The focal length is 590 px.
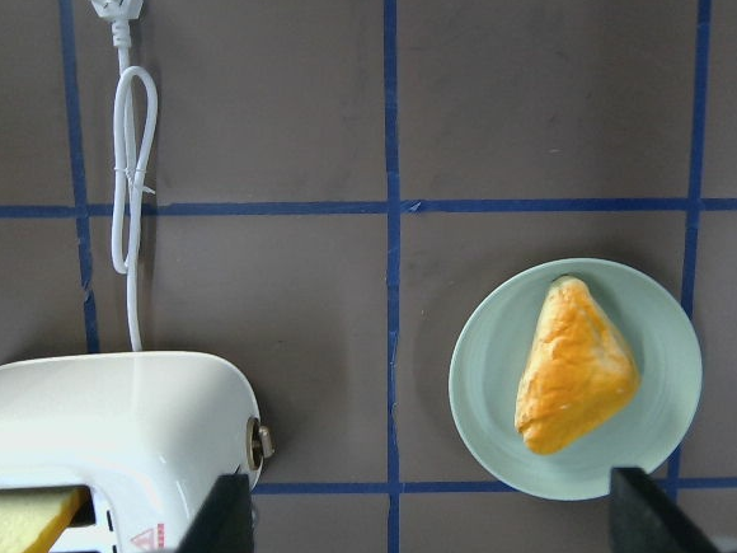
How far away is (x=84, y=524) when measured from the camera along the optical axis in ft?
1.121

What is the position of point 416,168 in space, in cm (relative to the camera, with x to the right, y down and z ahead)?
(3.7, -8.5, 46.1)

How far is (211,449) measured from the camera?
380 mm

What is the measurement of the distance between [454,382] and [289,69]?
0.897 feet

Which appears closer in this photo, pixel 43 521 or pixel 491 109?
pixel 43 521

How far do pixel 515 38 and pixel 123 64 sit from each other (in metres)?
0.296

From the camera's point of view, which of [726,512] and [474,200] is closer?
[474,200]

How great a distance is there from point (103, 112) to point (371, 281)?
0.245m

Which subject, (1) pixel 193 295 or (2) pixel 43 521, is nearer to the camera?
(2) pixel 43 521

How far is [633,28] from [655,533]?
42.7cm

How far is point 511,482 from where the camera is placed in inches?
18.61

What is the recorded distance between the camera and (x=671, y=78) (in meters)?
0.447

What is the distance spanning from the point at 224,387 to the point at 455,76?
29.0 centimetres

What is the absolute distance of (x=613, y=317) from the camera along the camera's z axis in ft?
1.546

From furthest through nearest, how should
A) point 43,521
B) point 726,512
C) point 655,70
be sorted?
point 726,512, point 655,70, point 43,521

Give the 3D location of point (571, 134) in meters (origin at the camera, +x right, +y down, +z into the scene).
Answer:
(0.158, -0.111, 0.455)

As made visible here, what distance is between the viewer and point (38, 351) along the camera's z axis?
48.7cm

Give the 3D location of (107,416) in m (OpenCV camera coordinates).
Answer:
(-0.156, 0.084, 0.357)

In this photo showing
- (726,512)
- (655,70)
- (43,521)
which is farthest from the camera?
(726,512)

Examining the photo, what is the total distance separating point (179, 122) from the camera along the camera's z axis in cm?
45.8

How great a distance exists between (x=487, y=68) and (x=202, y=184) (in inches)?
9.37

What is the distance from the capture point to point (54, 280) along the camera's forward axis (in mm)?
478

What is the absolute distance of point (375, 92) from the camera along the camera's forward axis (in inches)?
17.81
